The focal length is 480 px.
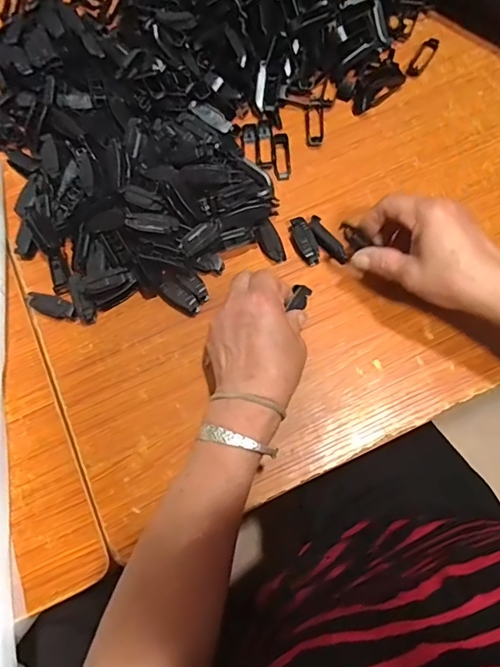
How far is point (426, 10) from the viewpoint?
1.836ft

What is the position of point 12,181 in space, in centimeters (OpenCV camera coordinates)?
(-25.4, -16.2, 51.9)

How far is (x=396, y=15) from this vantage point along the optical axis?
54.7cm

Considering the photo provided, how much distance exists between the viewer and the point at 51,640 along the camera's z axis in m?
0.481

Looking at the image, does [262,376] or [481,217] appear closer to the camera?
[262,376]

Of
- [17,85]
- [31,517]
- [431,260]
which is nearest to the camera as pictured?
[431,260]

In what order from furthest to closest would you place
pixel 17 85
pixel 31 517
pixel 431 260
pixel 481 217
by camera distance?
pixel 17 85, pixel 481 217, pixel 31 517, pixel 431 260

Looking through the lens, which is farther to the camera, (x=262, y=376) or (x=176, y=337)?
(x=176, y=337)

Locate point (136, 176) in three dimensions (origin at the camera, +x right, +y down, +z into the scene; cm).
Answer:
(-11.1, -15.3, 47.1)

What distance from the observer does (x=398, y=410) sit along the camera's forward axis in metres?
0.425

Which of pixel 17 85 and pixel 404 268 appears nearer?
pixel 404 268

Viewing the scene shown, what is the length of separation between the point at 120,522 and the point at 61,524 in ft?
0.166

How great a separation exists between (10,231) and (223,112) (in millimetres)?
256

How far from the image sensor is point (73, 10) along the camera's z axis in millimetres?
575

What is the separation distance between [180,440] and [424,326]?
0.246 metres

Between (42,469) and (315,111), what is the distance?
0.454m

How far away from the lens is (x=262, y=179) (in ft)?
1.611

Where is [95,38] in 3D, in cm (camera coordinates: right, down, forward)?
(-17.2, -32.8, 54.0)

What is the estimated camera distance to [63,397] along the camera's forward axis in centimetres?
44.7

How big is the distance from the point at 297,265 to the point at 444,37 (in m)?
0.326

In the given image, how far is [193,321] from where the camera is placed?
1.515ft

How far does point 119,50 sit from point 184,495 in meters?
0.479

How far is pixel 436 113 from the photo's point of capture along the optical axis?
51.7cm
